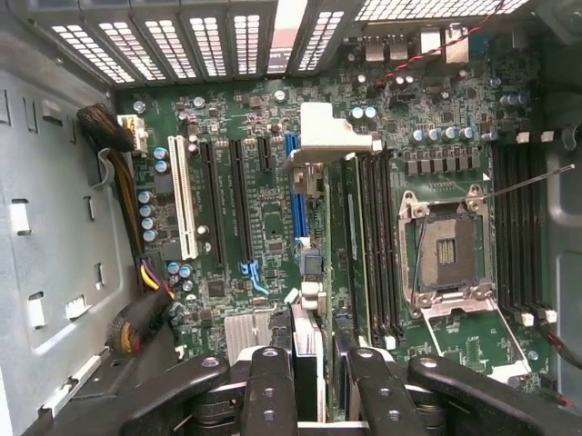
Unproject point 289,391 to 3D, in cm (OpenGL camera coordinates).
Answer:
(0.0, -4.0, -8.5)

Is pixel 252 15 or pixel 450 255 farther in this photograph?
pixel 450 255

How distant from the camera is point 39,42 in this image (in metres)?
0.163

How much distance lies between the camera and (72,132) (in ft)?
0.618

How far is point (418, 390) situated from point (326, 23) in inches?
6.65

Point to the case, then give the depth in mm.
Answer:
(210, 41), 188 mm

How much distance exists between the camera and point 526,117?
0.285m

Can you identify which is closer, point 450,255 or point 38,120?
point 38,120

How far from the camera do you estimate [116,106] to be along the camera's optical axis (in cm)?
25.0

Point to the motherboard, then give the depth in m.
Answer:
(265, 228), 0.268 m

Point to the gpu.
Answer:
(314, 273)

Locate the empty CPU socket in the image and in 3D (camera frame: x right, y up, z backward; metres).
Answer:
[447,253], at (0.127, -0.025, -0.286)

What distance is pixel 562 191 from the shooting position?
284 mm

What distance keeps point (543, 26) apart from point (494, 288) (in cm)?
19.5

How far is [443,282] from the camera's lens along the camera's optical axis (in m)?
0.285

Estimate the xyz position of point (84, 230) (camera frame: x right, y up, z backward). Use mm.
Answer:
(-111, -4, -191)

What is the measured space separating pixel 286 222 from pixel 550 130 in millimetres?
225

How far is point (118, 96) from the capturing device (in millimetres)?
249

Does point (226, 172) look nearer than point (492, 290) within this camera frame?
Yes

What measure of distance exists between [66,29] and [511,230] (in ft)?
1.054

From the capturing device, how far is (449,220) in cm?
28.2
